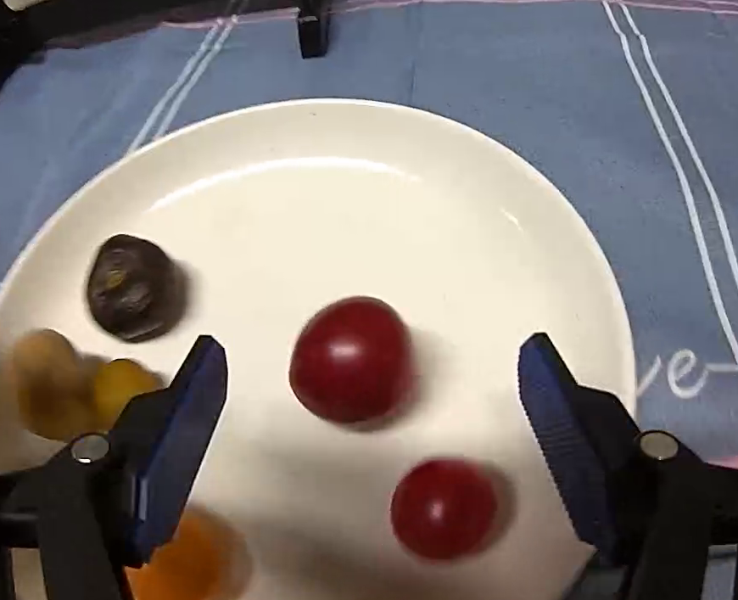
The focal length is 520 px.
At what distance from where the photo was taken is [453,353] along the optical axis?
18.8cm

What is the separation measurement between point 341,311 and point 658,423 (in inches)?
4.58

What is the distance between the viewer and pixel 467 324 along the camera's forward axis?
0.19 meters

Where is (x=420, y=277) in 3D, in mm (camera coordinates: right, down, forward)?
(20, -9, 207)

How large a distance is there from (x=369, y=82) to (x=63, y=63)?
302mm

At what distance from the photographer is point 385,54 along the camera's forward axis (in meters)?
0.31

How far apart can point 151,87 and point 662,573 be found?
388mm

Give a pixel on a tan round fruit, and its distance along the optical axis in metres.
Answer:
[46, 384], 0.160 metres

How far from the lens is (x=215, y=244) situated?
229mm

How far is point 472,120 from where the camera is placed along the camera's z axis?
257 millimetres

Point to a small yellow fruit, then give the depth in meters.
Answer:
(118, 384), 0.169 meters

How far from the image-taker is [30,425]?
160 mm

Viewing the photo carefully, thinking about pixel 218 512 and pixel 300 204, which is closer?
pixel 218 512

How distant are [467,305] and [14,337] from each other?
0.20 metres

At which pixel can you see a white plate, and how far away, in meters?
[314,183], 0.235 meters

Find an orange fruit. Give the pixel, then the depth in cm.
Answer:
(182, 563), 13.3 cm

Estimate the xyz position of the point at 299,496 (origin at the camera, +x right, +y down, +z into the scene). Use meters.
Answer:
(-0.024, 0.068, 0.169)

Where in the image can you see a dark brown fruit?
[134,287]

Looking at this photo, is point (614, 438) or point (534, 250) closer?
point (614, 438)

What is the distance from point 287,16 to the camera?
1.222ft

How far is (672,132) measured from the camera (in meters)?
0.23
